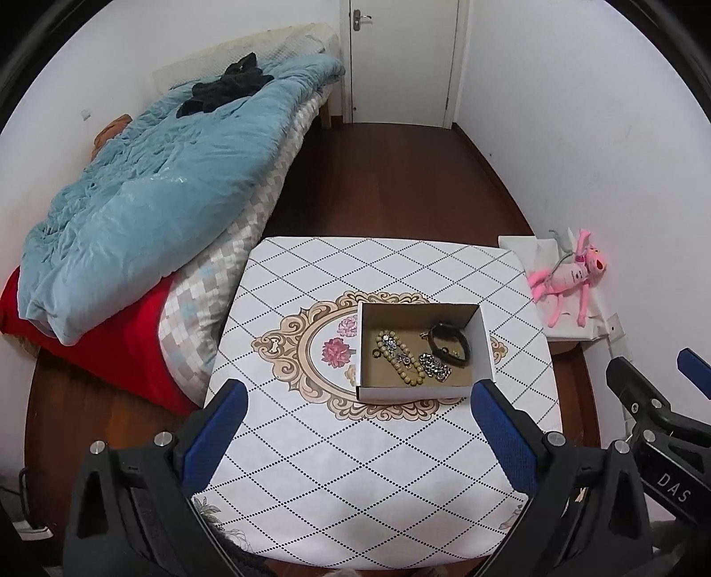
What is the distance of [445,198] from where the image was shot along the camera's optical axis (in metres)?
1.324

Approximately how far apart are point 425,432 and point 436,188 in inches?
53.42

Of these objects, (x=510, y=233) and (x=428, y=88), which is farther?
(x=428, y=88)

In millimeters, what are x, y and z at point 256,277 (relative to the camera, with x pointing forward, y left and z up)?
(476, 186, 43)

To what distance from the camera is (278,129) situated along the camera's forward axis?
0.664 m

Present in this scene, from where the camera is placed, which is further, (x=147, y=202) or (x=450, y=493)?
(x=147, y=202)

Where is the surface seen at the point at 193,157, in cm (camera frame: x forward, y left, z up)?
(45.7, 36.1, 31.5)

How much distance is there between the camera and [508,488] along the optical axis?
27.5 centimetres

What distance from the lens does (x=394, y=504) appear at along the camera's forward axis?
0.278 meters

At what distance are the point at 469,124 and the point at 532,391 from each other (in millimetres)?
2003

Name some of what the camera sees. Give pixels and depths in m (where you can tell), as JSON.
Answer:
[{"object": "blue duvet", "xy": [146, 195], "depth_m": 0.375}, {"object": "closed white door", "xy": [402, 63]}, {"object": "bed", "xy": [249, 213], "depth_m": 0.580}]

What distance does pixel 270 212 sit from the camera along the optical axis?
2.138 feet

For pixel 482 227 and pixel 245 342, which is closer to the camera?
pixel 245 342

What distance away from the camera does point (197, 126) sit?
824mm

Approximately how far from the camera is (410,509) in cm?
27.3

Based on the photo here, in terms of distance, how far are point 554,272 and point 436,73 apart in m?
1.816

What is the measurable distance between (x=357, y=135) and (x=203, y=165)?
1652mm

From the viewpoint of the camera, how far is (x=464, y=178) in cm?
145.1
